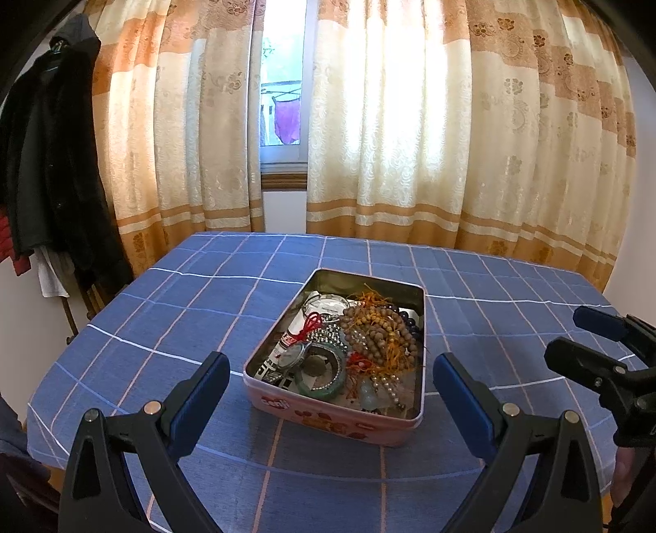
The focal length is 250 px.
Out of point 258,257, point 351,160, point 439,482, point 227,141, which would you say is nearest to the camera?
point 439,482

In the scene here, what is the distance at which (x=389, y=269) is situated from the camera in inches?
17.56

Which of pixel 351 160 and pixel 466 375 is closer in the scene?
pixel 466 375

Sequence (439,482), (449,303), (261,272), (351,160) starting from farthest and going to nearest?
(351,160), (261,272), (449,303), (439,482)

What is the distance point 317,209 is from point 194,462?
31.02 inches

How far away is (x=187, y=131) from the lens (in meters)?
0.66

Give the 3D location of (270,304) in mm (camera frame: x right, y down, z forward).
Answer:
(-83, 29, 344)

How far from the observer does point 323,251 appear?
1.611ft

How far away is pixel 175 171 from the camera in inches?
29.92

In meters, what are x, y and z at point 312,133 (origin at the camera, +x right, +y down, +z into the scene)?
(-0.057, -0.473, 0.693)

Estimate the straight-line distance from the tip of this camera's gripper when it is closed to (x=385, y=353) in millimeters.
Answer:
114

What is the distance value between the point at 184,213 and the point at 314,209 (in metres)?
0.53

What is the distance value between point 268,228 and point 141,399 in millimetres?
862

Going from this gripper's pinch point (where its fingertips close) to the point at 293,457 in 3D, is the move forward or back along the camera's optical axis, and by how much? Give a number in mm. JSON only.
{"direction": "forward", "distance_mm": 37}

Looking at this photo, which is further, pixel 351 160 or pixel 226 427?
pixel 351 160

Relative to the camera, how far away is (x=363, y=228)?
2.690 feet

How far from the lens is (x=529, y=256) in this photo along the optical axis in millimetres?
918

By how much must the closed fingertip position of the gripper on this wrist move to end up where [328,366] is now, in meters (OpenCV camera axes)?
(-0.002, 0.053, 0.127)

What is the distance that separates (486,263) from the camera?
0.49 meters

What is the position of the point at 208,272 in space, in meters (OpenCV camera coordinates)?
(-0.215, -0.018, 0.410)

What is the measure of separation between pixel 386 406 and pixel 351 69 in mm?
888

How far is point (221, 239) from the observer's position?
540mm

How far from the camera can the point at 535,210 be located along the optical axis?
79.9 cm

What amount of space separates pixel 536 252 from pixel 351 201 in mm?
936

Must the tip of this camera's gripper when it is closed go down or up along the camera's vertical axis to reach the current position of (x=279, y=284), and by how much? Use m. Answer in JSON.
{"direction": "up", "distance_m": 0.032}

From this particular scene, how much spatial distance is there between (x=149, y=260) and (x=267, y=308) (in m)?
0.90

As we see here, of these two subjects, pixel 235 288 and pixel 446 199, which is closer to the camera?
pixel 235 288
